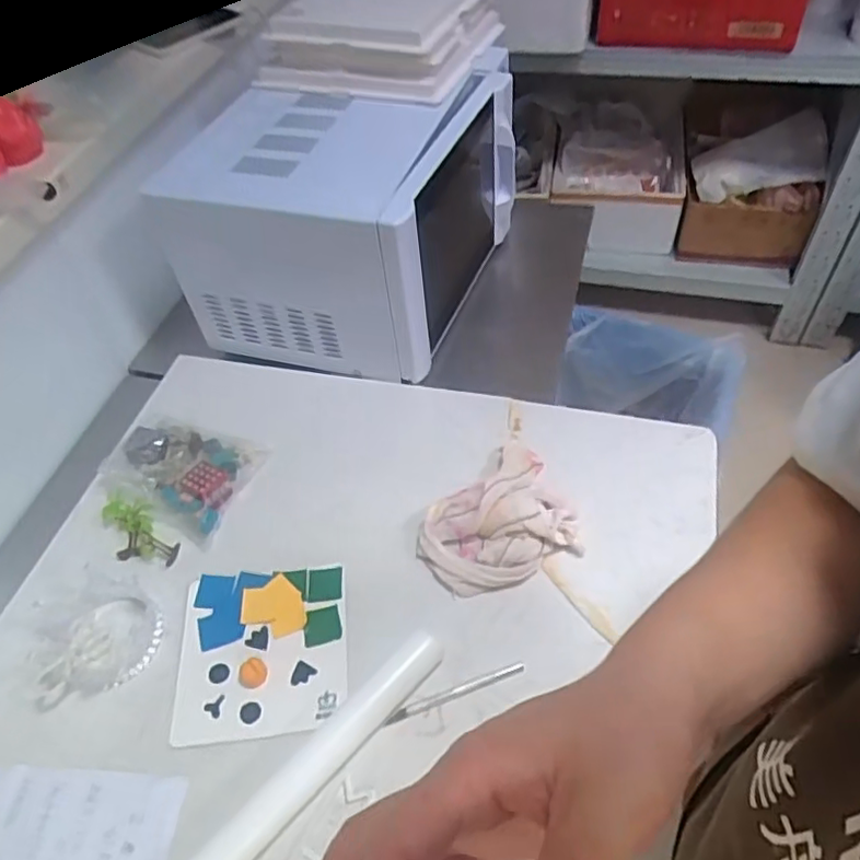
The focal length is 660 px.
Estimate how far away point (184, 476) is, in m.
0.76
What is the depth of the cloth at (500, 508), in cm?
69.9
